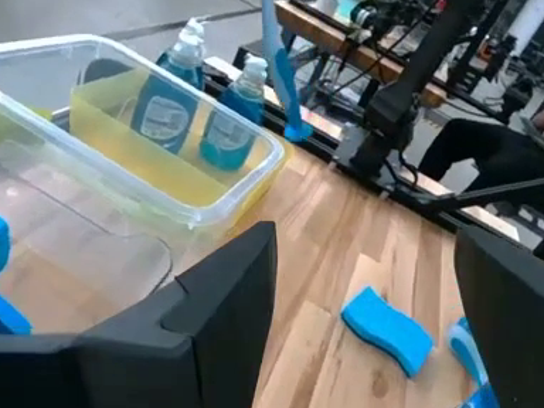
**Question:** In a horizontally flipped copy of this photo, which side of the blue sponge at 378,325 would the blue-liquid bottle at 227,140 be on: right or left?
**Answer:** Right.

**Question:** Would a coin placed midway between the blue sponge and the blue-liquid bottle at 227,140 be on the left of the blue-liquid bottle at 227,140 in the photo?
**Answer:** No.

